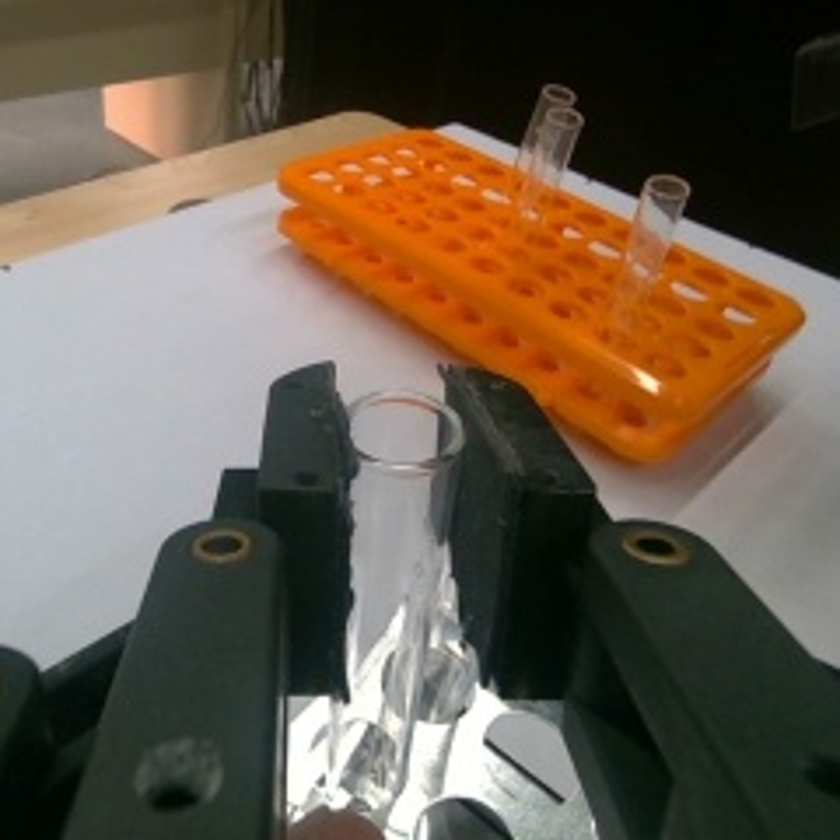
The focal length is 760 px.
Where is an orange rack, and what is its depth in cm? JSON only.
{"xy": [404, 218], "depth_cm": 37.3}
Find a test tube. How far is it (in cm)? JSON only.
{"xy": [666, 190], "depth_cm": 26.6}
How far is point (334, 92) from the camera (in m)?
1.450
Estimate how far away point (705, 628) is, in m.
0.063
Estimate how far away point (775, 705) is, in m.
0.055
